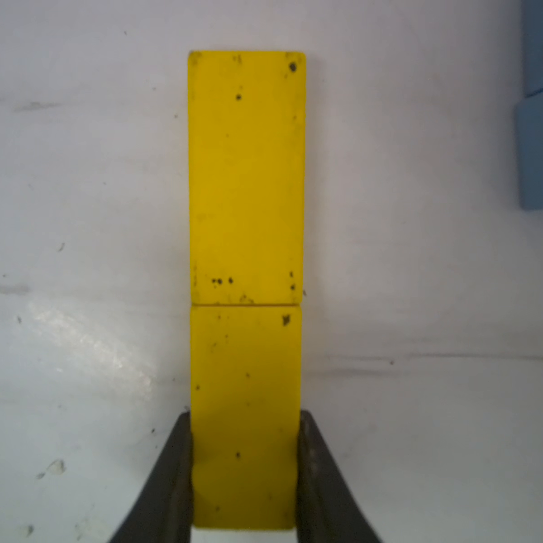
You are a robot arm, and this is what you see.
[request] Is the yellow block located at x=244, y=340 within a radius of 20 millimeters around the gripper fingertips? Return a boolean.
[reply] false
